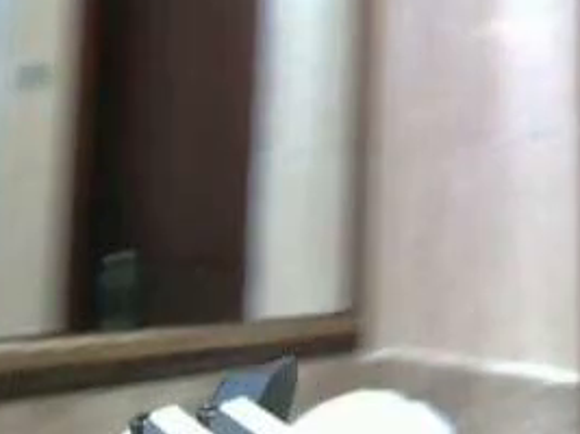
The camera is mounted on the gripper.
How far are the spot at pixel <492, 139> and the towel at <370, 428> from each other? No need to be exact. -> approximately 419 millimeters
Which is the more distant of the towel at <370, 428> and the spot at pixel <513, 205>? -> the spot at pixel <513, 205>
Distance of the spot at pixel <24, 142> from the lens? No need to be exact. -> approximately 2121 millimeters
